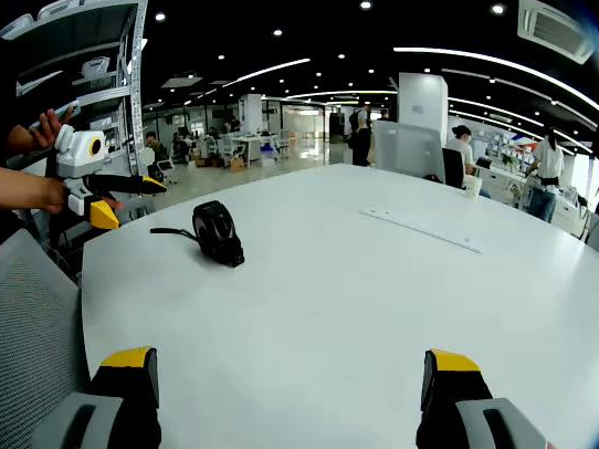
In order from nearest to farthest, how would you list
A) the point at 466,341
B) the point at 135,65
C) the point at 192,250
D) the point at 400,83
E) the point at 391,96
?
the point at 466,341 → the point at 192,250 → the point at 135,65 → the point at 400,83 → the point at 391,96

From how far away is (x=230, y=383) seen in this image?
161 millimetres

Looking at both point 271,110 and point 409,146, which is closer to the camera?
point 409,146

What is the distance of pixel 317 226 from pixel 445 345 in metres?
0.318

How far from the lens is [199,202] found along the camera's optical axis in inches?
25.08

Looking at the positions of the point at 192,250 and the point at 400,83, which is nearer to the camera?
the point at 192,250

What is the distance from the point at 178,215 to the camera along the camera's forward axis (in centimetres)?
54.2

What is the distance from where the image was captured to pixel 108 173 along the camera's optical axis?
0.260 metres

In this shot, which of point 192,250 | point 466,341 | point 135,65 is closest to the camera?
point 466,341

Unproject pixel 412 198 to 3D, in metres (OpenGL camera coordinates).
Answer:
(0.339, 0.080, -0.640)

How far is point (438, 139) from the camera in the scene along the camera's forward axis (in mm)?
1112

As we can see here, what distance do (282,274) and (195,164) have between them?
531.3 centimetres

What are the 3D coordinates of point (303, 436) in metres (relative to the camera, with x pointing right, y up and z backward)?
(0.005, -0.155, -0.119)

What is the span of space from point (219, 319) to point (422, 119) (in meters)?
5.479

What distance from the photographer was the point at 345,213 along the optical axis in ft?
1.698

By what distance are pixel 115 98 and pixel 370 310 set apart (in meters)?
1.228

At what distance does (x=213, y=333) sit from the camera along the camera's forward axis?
21.3 centimetres

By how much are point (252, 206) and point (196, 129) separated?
572.7 cm

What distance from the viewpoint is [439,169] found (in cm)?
113.6

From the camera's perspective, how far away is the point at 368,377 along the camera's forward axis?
16.8cm

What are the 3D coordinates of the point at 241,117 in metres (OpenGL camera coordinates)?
(-1.408, 2.658, -5.251)

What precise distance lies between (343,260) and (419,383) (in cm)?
21.3

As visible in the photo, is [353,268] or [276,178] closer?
[353,268]
